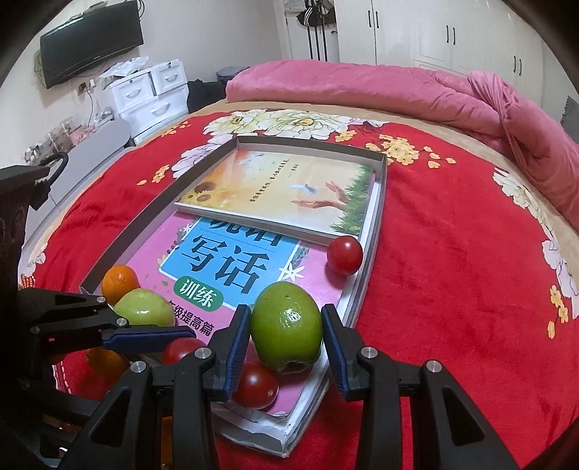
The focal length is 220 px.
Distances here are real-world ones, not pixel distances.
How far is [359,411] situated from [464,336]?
9.6cm

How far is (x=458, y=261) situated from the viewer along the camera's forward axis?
0.500 ft

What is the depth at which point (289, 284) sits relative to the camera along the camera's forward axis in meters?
0.122

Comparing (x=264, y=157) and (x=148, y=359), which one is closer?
(x=148, y=359)

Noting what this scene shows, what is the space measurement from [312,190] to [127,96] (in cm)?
141.7

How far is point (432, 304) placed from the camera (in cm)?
13.6

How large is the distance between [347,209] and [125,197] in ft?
1.096

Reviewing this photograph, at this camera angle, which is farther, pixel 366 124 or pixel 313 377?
pixel 366 124

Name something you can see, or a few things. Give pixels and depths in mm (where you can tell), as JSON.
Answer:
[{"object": "shallow tray", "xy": [378, 203]}, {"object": "green fruit", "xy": [286, 336], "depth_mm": 102}]

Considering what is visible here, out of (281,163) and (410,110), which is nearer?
(281,163)

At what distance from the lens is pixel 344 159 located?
260 millimetres

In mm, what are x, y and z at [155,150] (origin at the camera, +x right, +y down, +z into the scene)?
(-289, -224, 387)

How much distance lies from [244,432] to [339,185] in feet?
0.765

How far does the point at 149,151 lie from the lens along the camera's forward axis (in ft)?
1.294

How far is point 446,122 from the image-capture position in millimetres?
407

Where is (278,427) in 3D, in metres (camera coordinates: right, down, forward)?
(-0.005, 0.104, 0.103)

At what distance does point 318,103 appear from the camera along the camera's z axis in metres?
0.530

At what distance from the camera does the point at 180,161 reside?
1.049ft
